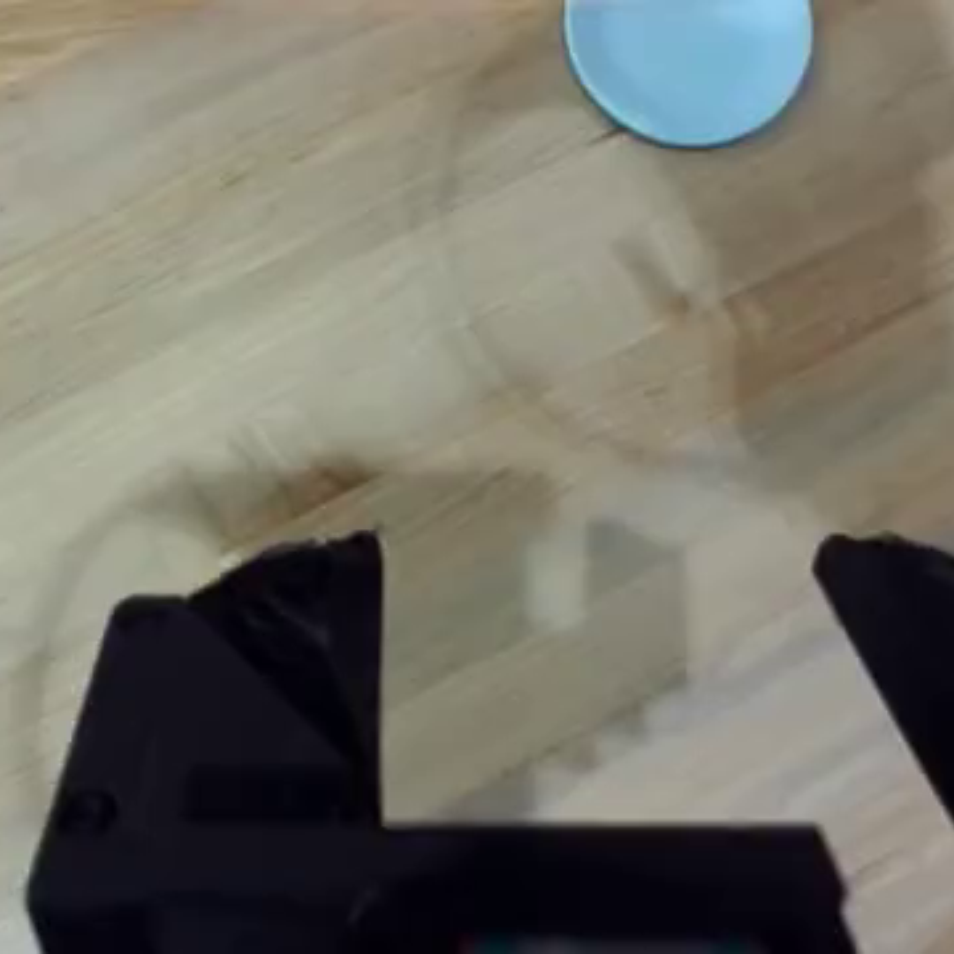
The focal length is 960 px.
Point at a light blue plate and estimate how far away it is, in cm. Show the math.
Position in the image: (690, 62)
Endpoints: (573, 74), (804, 74)
Size in the image = 804 - 573 = 231 px
Physical size ≈ 10.7 cm
Distance = focal length * physical size / size in the image = 960 * 10.7 / 231 = 44.5 cm
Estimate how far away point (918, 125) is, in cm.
45.1
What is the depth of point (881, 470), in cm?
43.5
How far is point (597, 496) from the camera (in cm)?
42.7
